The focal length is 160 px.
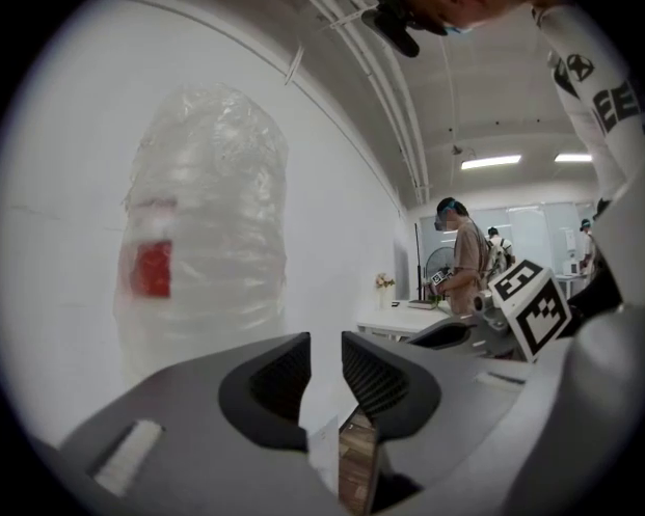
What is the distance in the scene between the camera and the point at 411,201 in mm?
3518

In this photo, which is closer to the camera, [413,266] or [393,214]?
[393,214]

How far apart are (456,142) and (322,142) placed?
321.7 centimetres

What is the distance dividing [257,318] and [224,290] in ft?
0.180

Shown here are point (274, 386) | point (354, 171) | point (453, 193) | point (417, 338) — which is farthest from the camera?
point (453, 193)

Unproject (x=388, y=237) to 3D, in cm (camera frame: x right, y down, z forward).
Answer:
(77.9, -24.5, 173.7)

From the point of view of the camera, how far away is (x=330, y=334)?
705 millimetres

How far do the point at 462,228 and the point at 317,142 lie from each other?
1.013m

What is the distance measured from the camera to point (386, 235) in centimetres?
165.1

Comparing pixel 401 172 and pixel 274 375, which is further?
pixel 401 172

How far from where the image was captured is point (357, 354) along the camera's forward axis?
3.29 inches

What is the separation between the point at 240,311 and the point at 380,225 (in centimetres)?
153.4

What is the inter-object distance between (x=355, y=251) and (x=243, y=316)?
0.877m

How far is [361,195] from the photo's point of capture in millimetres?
1163

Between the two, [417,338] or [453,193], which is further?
[453,193]

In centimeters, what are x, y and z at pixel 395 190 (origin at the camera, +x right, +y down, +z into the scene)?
(128.7, -120.9, 249.5)

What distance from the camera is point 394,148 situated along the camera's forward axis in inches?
91.77

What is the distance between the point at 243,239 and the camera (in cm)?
16.4

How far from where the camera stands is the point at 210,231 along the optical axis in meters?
0.136

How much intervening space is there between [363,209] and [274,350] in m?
1.200

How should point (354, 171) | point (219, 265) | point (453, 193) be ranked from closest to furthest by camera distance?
point (219, 265) → point (354, 171) → point (453, 193)

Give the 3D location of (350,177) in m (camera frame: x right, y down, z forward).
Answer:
(0.195, -0.575, 1.023)

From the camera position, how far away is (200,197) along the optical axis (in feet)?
0.422
